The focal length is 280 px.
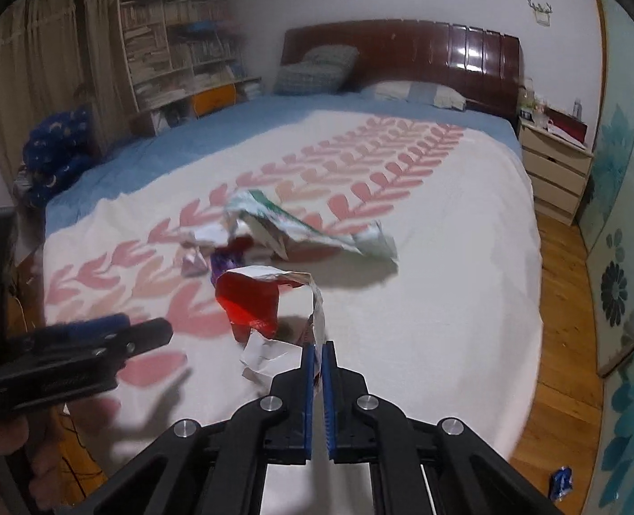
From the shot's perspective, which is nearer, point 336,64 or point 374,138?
point 374,138

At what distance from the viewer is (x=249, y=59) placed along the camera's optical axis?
2117 millimetres

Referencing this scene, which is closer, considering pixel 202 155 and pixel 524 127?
pixel 202 155

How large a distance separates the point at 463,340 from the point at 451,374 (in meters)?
0.036

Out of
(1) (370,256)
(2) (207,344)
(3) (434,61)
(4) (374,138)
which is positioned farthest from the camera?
(3) (434,61)

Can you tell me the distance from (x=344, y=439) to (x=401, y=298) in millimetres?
192

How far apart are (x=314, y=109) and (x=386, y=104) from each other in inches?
15.75

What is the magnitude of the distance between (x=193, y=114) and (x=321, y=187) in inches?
75.98

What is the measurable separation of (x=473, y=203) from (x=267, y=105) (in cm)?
142.0

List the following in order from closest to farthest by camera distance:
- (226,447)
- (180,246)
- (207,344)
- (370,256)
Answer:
(226,447) < (207,344) < (370,256) < (180,246)

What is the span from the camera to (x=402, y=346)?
0.200 meters

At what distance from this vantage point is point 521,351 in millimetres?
200

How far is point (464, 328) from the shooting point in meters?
0.210

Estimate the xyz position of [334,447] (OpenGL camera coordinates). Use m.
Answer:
(0.005, -0.053, -0.064)

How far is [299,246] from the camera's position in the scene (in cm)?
30.8

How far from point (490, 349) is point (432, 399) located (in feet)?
0.250

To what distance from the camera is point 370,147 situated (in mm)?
670

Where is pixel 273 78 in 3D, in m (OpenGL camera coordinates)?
(-0.390, 1.674, -2.136)

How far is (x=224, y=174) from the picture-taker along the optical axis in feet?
1.959

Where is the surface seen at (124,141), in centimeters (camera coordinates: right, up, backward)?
(-150.4, 95.6, -163.1)

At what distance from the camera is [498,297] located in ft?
0.774

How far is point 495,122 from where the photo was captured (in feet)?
3.407

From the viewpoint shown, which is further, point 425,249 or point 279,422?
point 425,249
